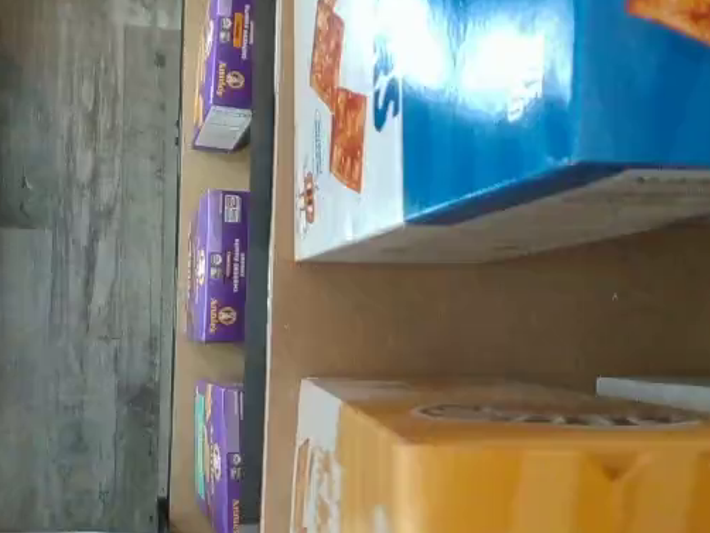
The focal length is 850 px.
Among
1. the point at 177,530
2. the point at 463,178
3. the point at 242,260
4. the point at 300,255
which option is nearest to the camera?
the point at 463,178

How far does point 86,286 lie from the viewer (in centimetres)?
99.6

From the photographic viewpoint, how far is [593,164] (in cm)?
12.3

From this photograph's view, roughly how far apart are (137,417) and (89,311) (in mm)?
136

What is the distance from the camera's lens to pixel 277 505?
316 mm

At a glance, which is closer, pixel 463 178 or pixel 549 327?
pixel 463 178

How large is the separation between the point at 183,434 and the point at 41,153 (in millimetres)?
363

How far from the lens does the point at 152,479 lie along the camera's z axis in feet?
3.272

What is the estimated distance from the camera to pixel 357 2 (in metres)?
0.238

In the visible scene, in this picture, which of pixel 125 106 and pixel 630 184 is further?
pixel 125 106

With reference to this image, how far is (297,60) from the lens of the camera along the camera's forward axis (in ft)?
1.036

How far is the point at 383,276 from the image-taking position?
1.092ft

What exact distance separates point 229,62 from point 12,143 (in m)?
0.347

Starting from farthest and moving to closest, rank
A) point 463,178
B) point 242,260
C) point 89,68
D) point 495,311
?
point 89,68
point 242,260
point 495,311
point 463,178

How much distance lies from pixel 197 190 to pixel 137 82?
0.550 ft

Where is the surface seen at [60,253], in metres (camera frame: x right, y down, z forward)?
(-0.341, -0.014, 0.992)

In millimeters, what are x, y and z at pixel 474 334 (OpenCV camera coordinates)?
(48, 27, 341)

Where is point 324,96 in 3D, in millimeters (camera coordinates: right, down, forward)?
(-10, -54, 274)

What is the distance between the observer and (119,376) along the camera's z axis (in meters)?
0.998

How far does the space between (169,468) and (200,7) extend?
0.523m

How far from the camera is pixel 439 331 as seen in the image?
0.337 m

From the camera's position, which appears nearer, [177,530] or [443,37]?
[443,37]
